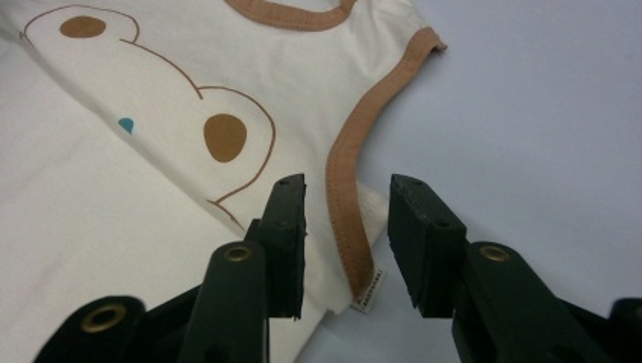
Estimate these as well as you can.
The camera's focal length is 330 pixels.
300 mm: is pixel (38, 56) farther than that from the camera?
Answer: no
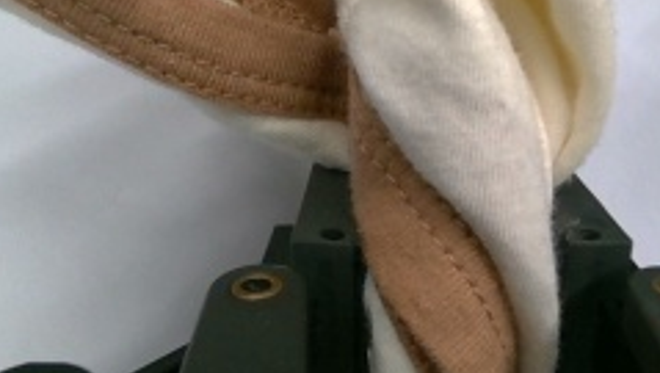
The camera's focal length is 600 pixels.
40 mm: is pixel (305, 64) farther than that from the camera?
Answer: yes
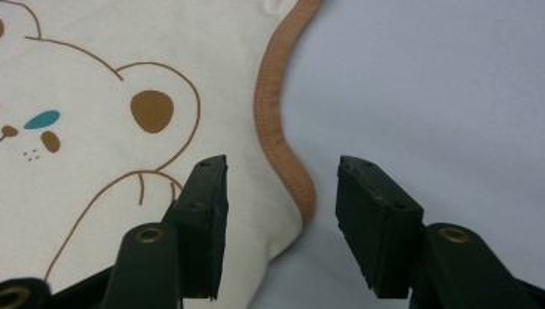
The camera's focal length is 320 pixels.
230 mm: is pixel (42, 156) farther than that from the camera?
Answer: no
